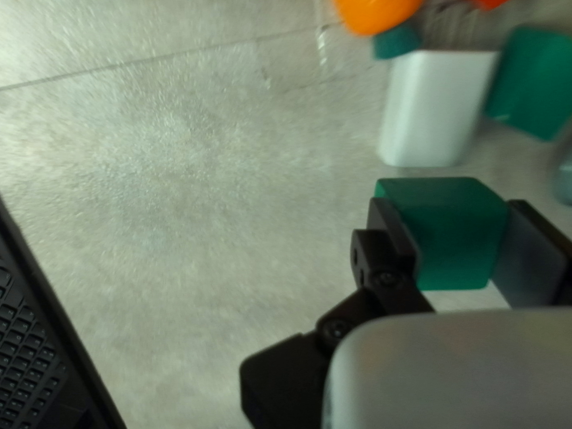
Seen from the camera, the point at x=257, y=220 lies at a depth of 23.8 cm.
Seen from the camera, the white block @ x=435, y=107 lies at a depth of 19.3 cm.
Taking depth into account, the green block @ x=443, y=226 and the point at x=34, y=74 are 18.4 cm apart.
In camera coordinates, the green block @ x=443, y=226 has a depth of 15.1 cm.
From the lens, the point at x=526, y=261 is about 13.3 cm away.
As the crow flies, the point at x=513, y=296 to the white block @ x=435, y=107 is 9.2 cm.
In this image, the depth of the point at x=34, y=74 is roughly 18.5 cm.
The point at x=35, y=57 lies at roughly 18.2 cm from the camera.
